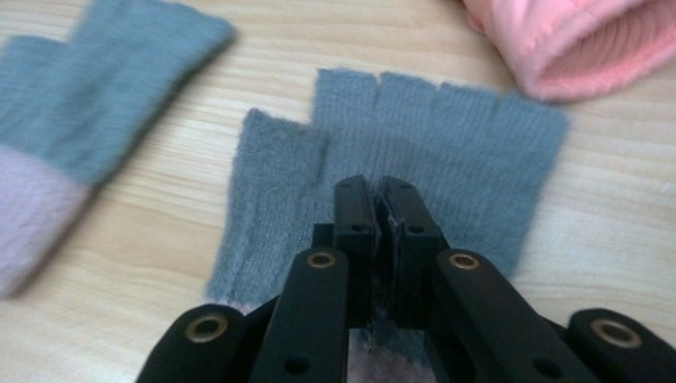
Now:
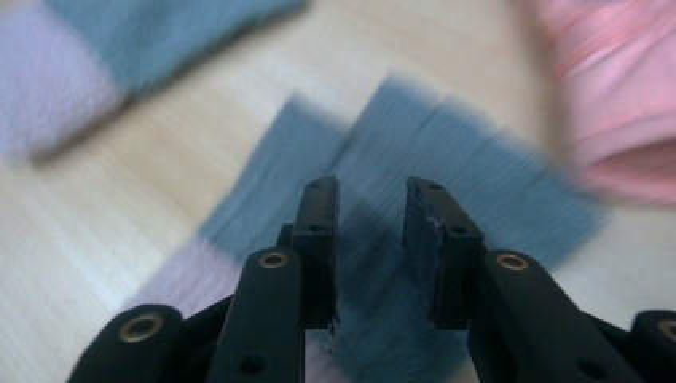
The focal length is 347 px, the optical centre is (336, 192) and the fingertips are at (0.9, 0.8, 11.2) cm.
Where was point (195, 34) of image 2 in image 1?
[135, 102]
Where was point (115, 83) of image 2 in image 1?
[77, 186]
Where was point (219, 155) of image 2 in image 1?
[206, 210]
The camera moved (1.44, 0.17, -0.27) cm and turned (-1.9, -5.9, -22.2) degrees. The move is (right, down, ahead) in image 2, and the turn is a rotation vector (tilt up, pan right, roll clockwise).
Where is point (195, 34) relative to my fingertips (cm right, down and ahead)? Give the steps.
Same point in image 1: (135, 102)
Lens distortion: small
Corrected for the turn = (135, 102) rotated by (1.9, 5.9, 22.2) degrees = (226, 34)
Parallax in x = 226 − 195 = 31 px
Pixels from centre = 226 − 336 = -110 px
Depth = (focal length × move right − pixels from centre × move ahead) ÷ parallax = (347 × 1.44 − (-110) × (-0.27)) ÷ 31 = (499.68 − 29.7) ÷ 31 = 469.98 ÷ 31 = 15.2 cm
Right of the camera = (x − centre x) × depth ÷ focal length = (195 − 336) × 15.2 ÷ 347 = -6.2 cm
Down from the camera = (y − centre y) × depth ÷ focal length = (34 − 192) × 15.2 ÷ 347 = -6.9 cm
From the fingertips = (right, down, depth) − fingertips = (-6.2, -6.9, 15.2) − (0.9, 0.8, 11.2) = (-7.1, -7.7, 4.0) cm
Between the fingers? no
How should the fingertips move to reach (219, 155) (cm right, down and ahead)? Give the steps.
Same point in image 1: (206, 210)
Lens distortion: small
Corrected for the turn = (206, 210) rotated by (1.9, 5.9, 22.2) degrees = (249, 156)
Parallax in x = 249 − 219 = 30 px
Pixels from centre = 249 − 336 = -87 px
Depth = (focal length × move right − pixels from centre × move ahead) ÷ parallax = (347 × 1.44 − (-87) × (-0.27)) ÷ 30 = (499.68 − 23.49) ÷ 30 = 476.19 ÷ 30 = 15.9 cm
Right of the camera = (x − centre x) × depth ÷ focal length = (219 − 336) × 15.9 ÷ 347 = -5.4 cm
Down from the camera = (y − centre y) × depth ÷ focal length = (155 − 192) × 15.9 ÷ 347 = -1.7 cm
From the fingertips = (right, down, depth) − fingertips = (-5.4, -1.7, 15.9) − (0.9, 0.8, 11.2) = (-6.3, -2.5, 4.7) cm
Between the fingers? no
